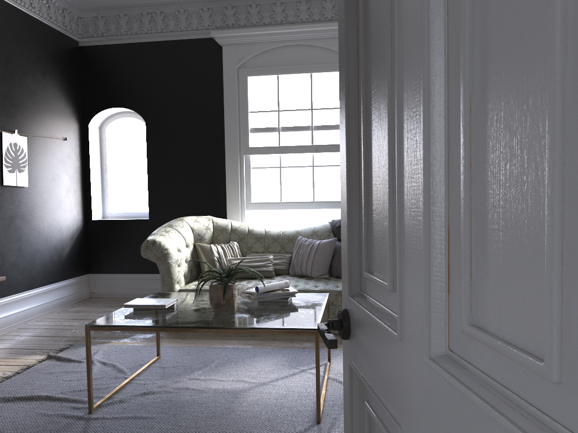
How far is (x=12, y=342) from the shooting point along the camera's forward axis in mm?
4780

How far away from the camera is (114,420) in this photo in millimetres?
3003

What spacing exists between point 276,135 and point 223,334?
2.76m

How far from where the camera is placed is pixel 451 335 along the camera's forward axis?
2.39 feet

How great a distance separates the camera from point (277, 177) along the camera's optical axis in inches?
257

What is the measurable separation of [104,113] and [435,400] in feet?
23.2

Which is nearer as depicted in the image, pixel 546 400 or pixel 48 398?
pixel 546 400

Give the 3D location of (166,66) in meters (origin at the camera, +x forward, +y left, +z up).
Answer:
(6.69, 1.63, 2.14)

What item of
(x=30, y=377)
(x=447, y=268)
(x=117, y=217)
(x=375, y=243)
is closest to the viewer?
(x=447, y=268)

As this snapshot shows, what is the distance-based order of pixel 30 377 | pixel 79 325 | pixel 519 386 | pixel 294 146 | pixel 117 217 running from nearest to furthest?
pixel 519 386
pixel 30 377
pixel 79 325
pixel 294 146
pixel 117 217

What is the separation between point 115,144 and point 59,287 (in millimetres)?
2189

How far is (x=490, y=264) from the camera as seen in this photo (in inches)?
24.3

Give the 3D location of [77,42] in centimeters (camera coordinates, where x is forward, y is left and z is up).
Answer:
(680, 288, 251)

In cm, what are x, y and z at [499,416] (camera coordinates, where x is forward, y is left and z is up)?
(56, -23, -21)

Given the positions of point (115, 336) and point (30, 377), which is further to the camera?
point (115, 336)

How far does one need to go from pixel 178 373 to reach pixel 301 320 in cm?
129

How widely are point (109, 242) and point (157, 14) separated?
3.13 metres

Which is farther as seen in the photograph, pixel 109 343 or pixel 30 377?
pixel 109 343

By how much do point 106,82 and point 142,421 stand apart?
520cm

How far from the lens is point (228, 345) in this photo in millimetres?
4544

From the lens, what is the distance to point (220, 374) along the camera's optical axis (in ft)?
12.4

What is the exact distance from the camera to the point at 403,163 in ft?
2.78

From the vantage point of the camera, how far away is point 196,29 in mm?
6574
